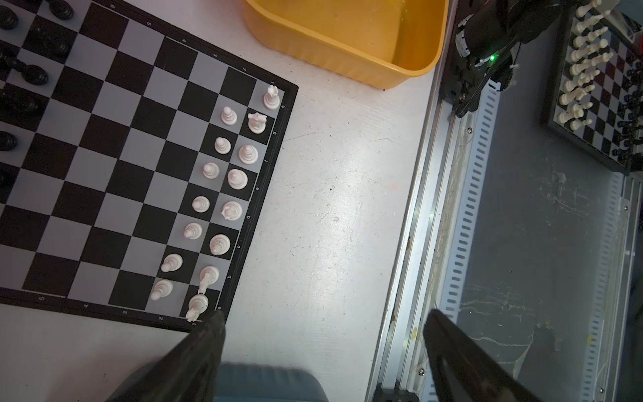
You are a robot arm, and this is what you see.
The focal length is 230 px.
Tell me if the black-and-grey checked chessboard at (108,158) is further right than the fingers.
No.
Tell me if the yellow tray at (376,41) is further right than the fingers.
Yes.
In the wrist-mounted camera's picture, how far above or below the tool's aim does the yellow tray appear?
Up 0.129 metres.
